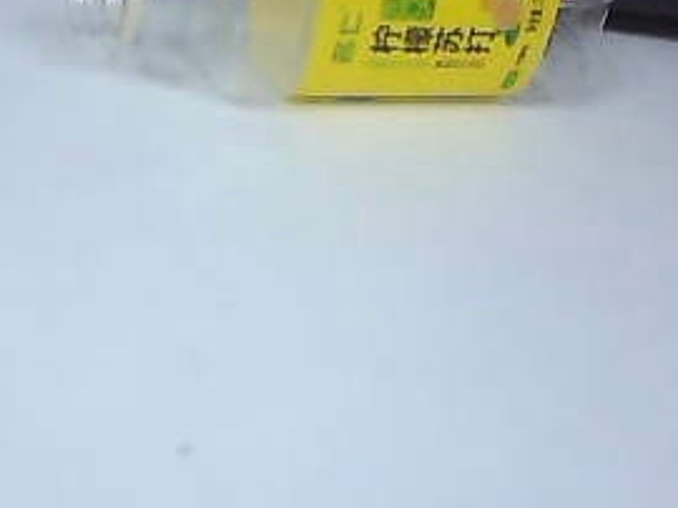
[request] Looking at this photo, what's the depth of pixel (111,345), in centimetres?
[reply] That's 25.8cm.
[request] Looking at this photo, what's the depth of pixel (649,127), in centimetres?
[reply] That's 41.1cm.
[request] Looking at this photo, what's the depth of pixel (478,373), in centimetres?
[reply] That's 27.8cm.
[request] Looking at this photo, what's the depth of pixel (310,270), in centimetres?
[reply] That's 29.8cm.
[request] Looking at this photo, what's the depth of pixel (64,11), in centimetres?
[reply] That's 39.5cm.
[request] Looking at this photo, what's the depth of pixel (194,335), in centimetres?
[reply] That's 26.7cm.
